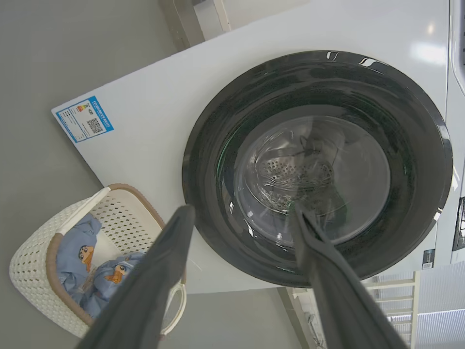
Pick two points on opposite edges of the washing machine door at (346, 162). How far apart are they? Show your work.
True size ≈ 43.6 cm
Edge pixels: (183, 188), (451, 147)
Apparent size = √((451 − 183)² + (188 − 147)²) = 271 px
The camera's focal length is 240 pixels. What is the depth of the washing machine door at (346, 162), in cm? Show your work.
Distance from the camera = focal length × true size / apparent size = 240 × 43.6 / 271 = 38.6 cm
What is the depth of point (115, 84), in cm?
39.4
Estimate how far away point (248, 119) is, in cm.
38.3
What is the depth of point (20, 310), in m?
0.348
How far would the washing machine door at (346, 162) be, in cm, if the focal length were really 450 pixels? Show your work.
Distance from the camera = focal length × true size / apparent size = 450 × 43.6 / 271 = 72.4 cm
